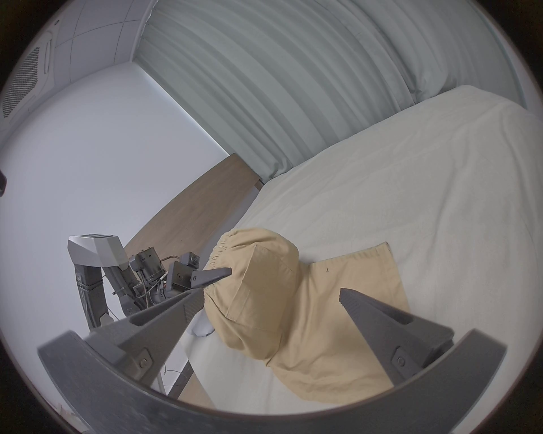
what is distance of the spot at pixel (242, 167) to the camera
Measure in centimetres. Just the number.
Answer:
144.1
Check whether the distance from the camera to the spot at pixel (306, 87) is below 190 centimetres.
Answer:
Yes.
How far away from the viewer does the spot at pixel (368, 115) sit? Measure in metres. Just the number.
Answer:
0.784
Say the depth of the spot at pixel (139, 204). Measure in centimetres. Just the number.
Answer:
82.1
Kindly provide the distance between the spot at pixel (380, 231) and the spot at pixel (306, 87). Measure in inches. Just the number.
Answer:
42.4
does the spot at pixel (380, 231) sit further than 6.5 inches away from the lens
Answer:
Yes.
